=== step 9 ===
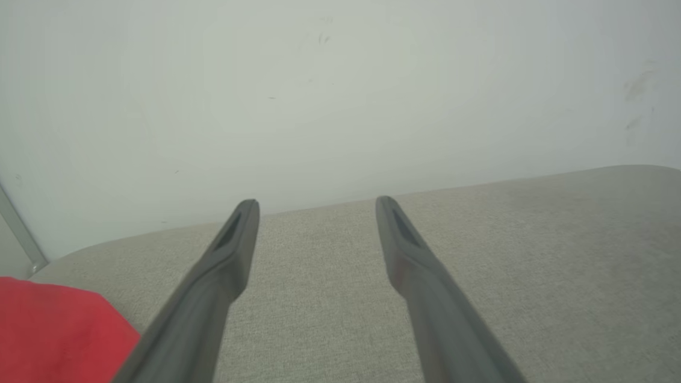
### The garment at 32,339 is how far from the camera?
Maybe 8.3 in.

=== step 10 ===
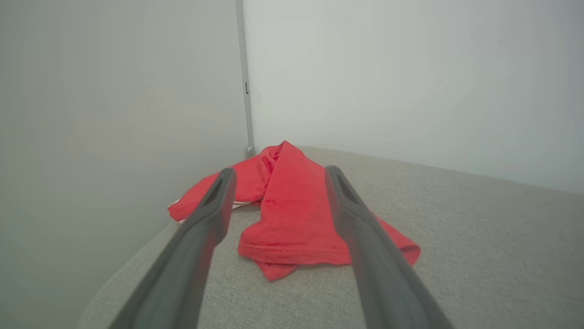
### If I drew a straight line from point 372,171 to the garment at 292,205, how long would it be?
Best guess: 8.6 in.

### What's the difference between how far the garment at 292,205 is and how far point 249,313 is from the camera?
Roughly 2.8 in.

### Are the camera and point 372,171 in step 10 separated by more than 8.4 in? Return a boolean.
True

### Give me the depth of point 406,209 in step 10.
Close to 12.7 in.

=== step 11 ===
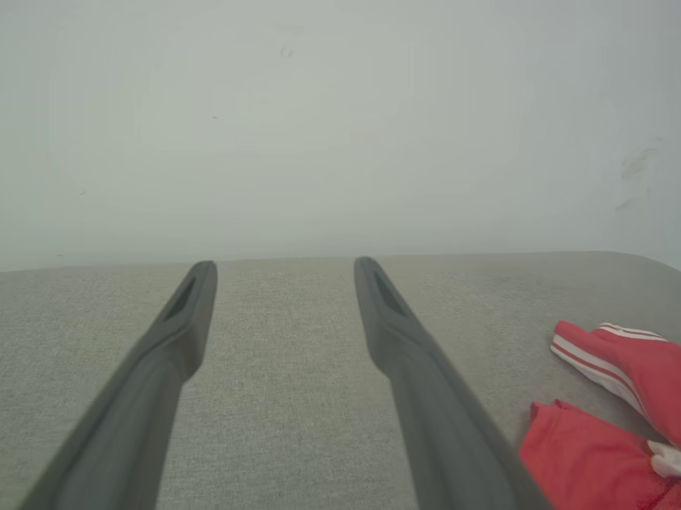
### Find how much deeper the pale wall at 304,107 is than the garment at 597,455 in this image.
The pale wall at 304,107 sits 11.3 in further back.

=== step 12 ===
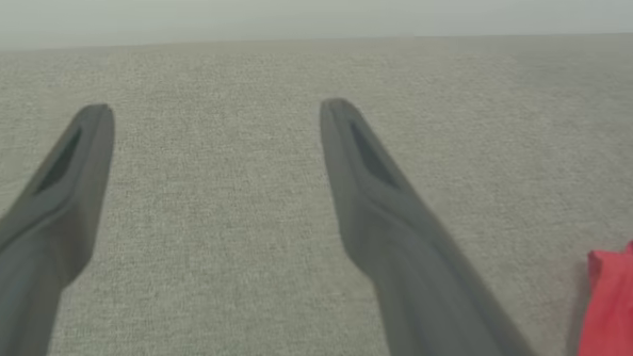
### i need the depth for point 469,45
Maybe 18.4 in.

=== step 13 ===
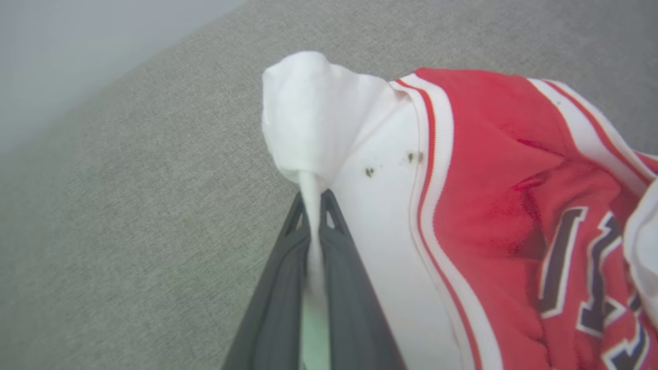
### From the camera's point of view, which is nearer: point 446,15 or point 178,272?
Point 178,272.

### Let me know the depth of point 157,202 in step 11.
It's about 20.7 in away.

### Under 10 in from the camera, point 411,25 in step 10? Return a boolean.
False

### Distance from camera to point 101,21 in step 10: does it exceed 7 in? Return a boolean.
True

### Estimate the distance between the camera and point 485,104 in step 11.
Looks like 23.5 in.

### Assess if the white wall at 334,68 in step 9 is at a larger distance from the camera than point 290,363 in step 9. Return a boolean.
True

